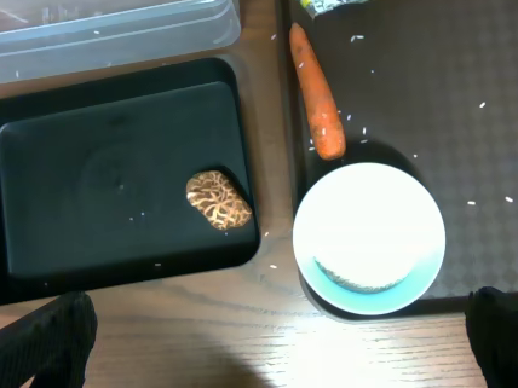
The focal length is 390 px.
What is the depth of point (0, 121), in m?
0.394
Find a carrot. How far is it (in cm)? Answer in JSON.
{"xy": [317, 92], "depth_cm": 35.2}
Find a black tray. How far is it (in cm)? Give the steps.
Position in the image: (36, 231)
Endpoints: (83, 83), (117, 284)
Size in the image = sqrt((117 - 83)^2 + (284 - 83)^2) = 204 px
Actual size ≈ 19.7 cm
Depth = focal length * actual size / size in the image = 390 * 19.7 / 204 = 37.7 cm
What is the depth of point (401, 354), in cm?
34.6
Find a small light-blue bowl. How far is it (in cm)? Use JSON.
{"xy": [369, 237], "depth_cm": 34.6}
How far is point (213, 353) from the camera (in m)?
0.360
